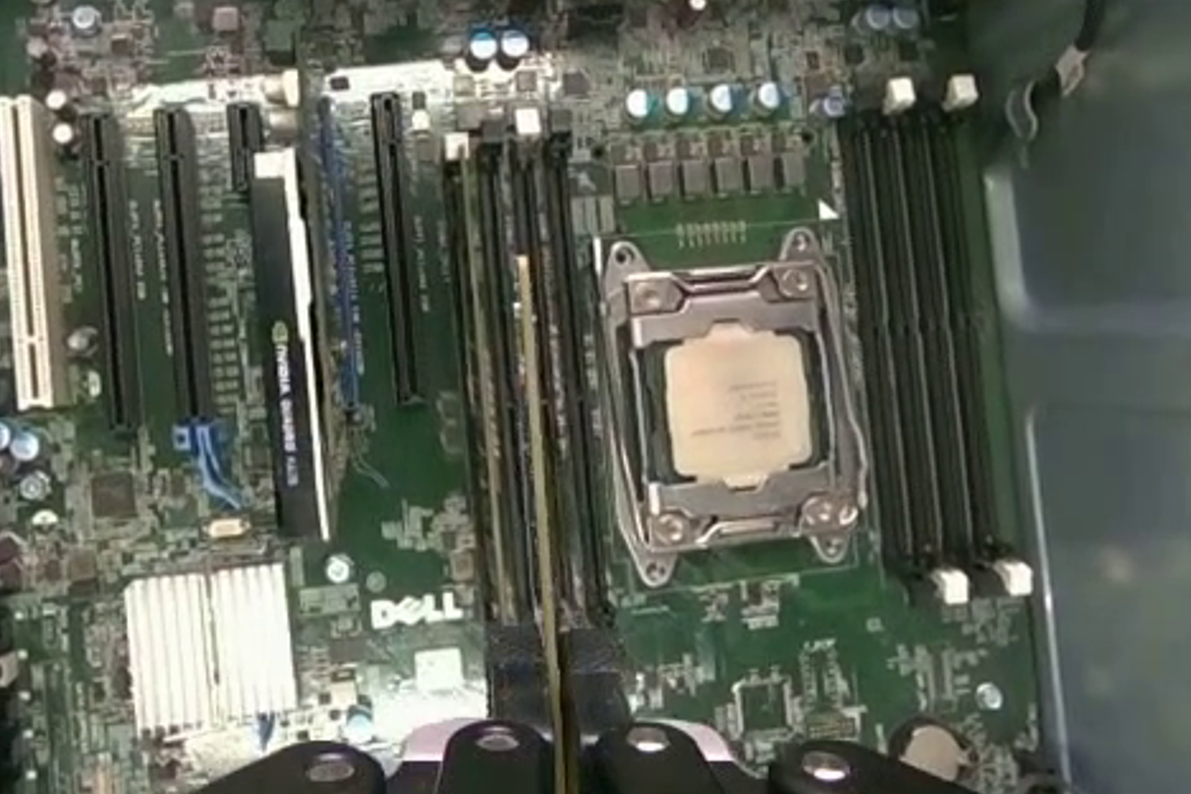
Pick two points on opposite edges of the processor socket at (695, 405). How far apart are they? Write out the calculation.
True size ≈ 7.5 cm
Edge pixels: (606, 415), (849, 390)
Apparent size = √((849 − 606)² + (415 − 390)²) = 244 px
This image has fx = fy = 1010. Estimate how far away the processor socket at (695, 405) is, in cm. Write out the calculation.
Depth = focal length × true size / apparent size = 1010 × 7.5 / 244 = 31.0 cm
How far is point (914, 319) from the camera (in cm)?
31.2
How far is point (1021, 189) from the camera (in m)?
0.309
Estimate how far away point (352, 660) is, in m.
0.290
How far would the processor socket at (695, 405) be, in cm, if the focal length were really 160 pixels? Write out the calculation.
Depth = focal length × true size / apparent size = 160 × 7.5 / 244 = 4.9 cm
